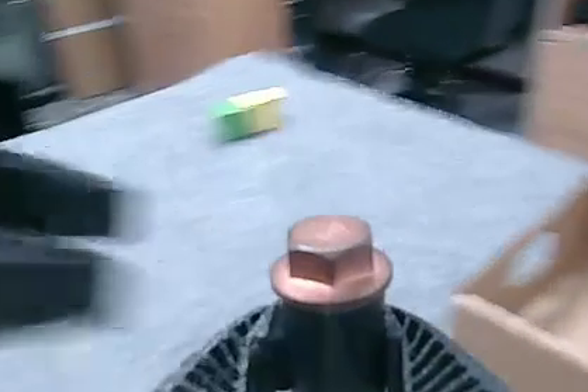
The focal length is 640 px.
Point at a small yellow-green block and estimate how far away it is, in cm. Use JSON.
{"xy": [244, 115], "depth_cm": 60.7}
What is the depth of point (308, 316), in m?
0.11
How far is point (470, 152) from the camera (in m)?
0.56
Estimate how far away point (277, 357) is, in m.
0.12
